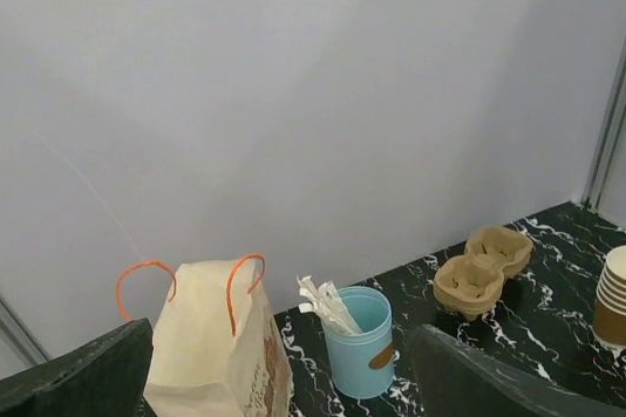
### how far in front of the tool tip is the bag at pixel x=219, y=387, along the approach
It's 0.146 metres.

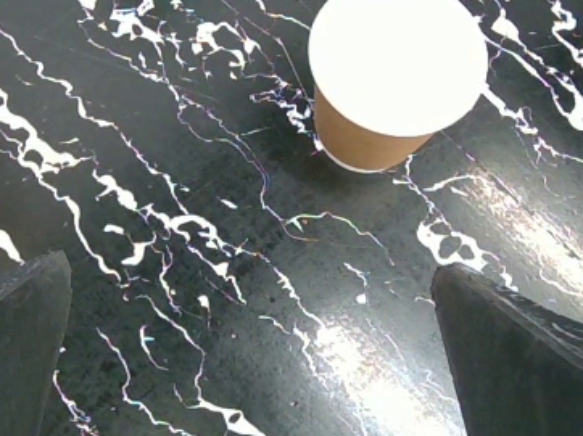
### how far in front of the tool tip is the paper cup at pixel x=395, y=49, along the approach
It's 0.172 metres.

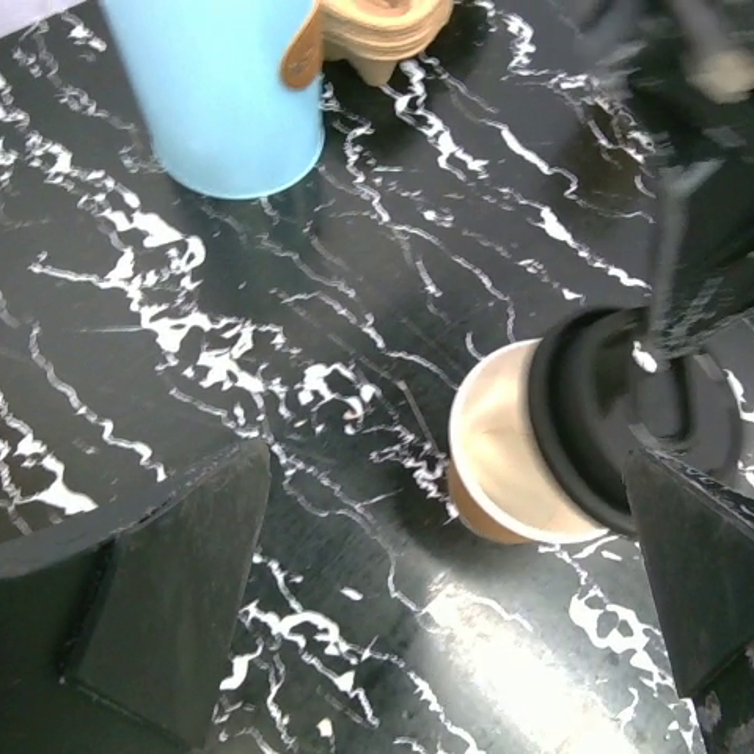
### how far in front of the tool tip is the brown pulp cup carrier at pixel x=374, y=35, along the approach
It's 0.326 metres.

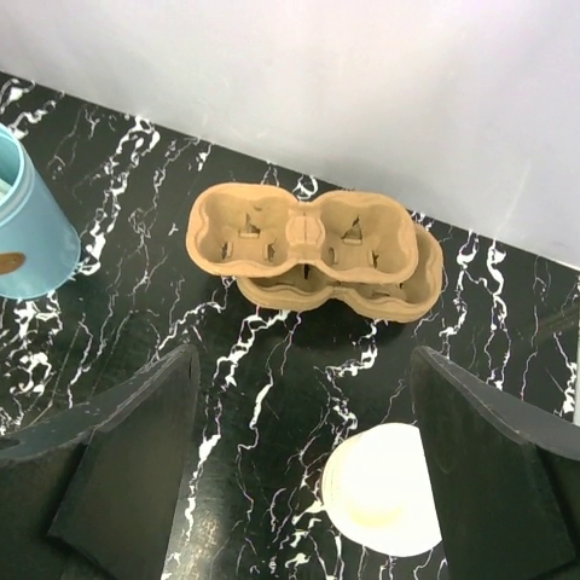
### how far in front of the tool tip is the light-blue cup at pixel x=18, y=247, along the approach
It's 0.215 metres.

